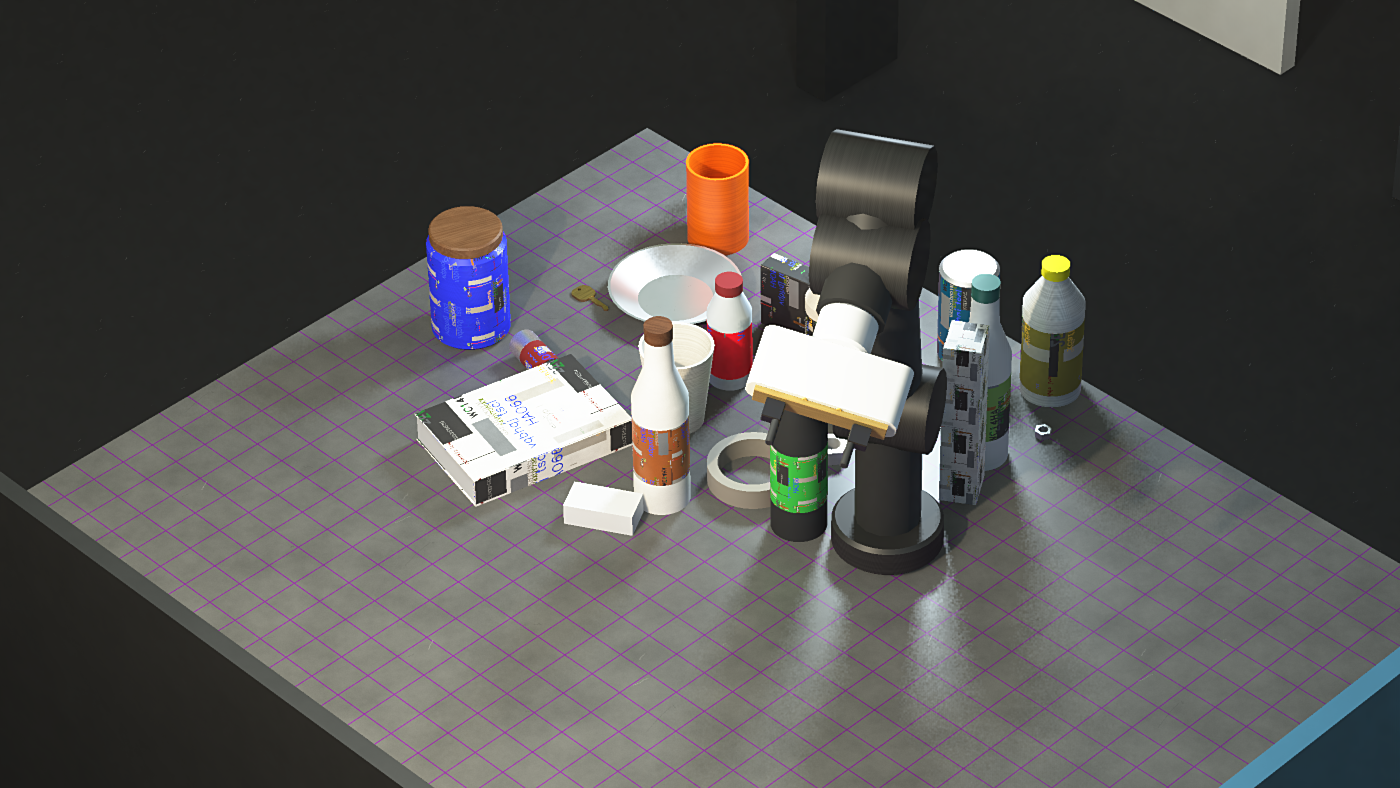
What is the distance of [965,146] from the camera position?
6.211 metres

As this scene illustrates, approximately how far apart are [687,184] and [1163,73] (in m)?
1.628

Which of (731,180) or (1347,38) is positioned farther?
(1347,38)

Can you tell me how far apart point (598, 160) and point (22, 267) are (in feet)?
4.125

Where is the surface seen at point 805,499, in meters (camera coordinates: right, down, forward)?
(0.109, 0.109, 4.501)

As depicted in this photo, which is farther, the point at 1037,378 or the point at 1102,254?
the point at 1102,254

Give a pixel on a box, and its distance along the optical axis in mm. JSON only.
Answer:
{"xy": [964, 412], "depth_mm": 4504}

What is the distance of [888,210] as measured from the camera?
412.9 centimetres

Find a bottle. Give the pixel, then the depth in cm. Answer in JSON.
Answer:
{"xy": [799, 478], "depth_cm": 448.2}

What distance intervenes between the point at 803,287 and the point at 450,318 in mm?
389

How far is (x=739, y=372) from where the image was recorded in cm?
472.2

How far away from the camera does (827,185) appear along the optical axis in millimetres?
4137

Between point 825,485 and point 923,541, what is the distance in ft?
0.391

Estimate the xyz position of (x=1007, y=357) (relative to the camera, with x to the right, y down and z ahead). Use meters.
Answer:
(0.322, -0.038, 4.545)

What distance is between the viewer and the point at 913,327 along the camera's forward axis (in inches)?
169.40

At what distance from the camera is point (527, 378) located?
4699mm

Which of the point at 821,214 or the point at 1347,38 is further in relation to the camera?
the point at 1347,38

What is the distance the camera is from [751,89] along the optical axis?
632.8 cm

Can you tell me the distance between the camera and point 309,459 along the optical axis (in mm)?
4653
